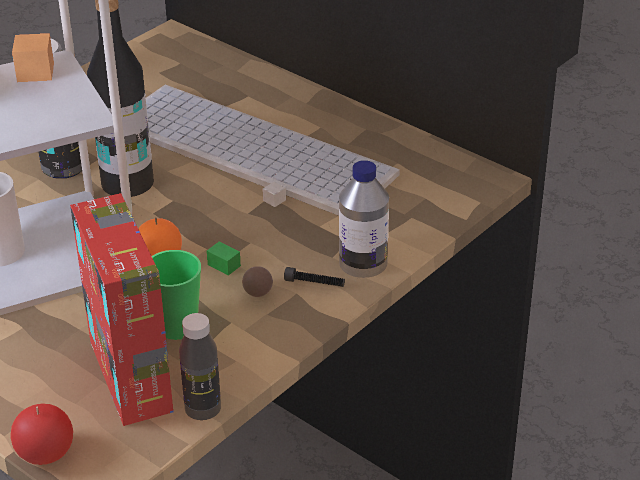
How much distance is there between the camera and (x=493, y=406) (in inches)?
90.82

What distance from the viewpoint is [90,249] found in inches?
60.17

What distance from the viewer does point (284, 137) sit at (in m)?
2.062

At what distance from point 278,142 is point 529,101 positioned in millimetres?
377

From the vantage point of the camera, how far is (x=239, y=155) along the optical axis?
6.642ft

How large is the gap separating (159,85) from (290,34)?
22.5 cm

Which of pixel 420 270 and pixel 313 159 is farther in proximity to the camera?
pixel 313 159

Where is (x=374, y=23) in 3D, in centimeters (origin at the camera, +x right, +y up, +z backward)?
(8.1, 32.3, -206.1)

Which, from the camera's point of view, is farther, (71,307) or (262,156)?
(262,156)

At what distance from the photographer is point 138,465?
1.562 meters

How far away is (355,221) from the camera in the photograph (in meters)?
1.769

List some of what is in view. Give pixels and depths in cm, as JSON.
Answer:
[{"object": "bolt", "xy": [312, 277], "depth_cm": 180.5}]

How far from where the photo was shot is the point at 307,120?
2127 mm

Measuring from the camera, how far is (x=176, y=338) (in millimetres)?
1728

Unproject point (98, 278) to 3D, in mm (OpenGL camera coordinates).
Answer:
(-243, -42, -1511)

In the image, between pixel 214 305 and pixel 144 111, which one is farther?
pixel 144 111

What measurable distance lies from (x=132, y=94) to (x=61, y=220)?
20.3cm

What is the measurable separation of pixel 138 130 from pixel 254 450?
0.937 meters
